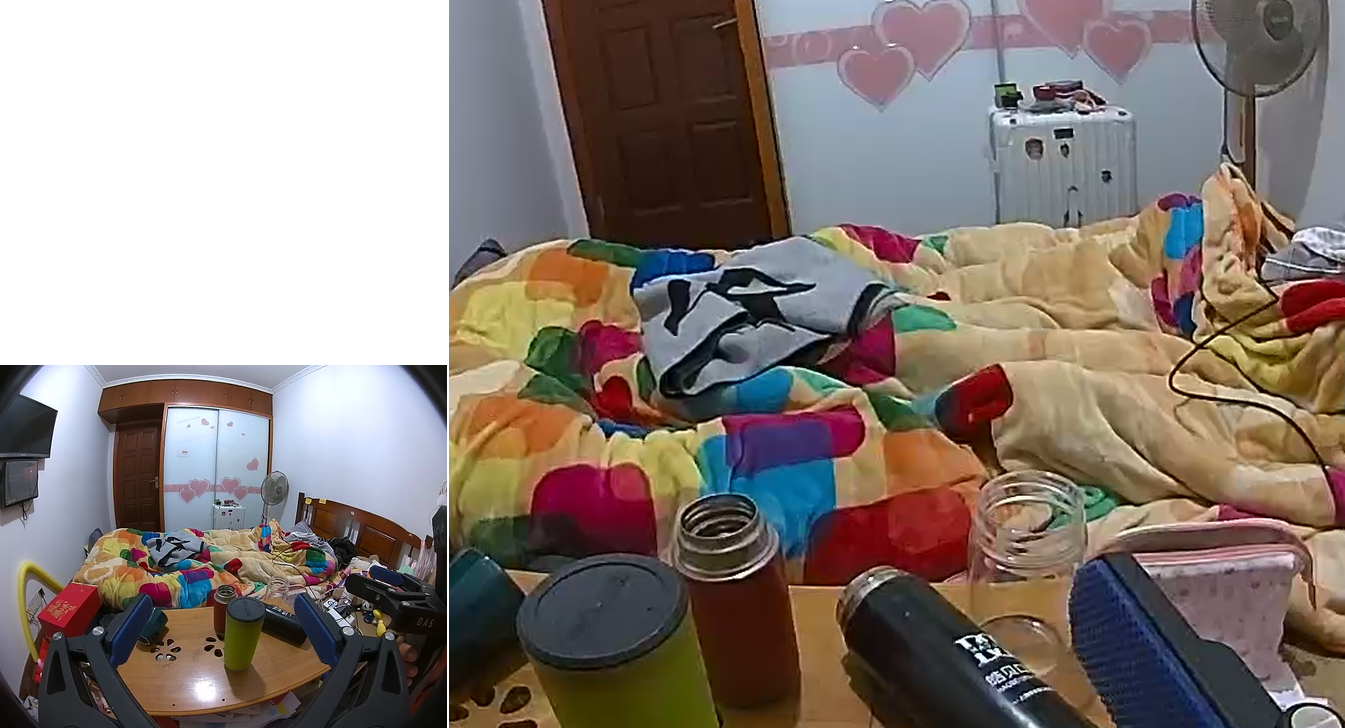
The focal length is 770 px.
Prompt: Is the point at (1040,567) farther from the camera than the point at (1067,93)?
Response: No

Prompt: Please identify which of the point at (817,39) and the brown flask near (740,604) is nearest the camera.
Response: The brown flask near (740,604)

Prompt: From where the camera stands, is the point at (1152,152) or the black flask near (989,715) closer?
Response: The black flask near (989,715)

Prompt: What's the straight distance from the brown flask near (740,604) over to the point at (673,194)? I need it in meters.
Response: Roughly 2.851 m

Prompt: The dark green cup near (460,616) — depth? I need it in meters.
Response: Roughly 0.421 m

Prompt: Please report the distance between the lens and the point at (673,194). I need it in meters.
Response: Roughly 2.998 m

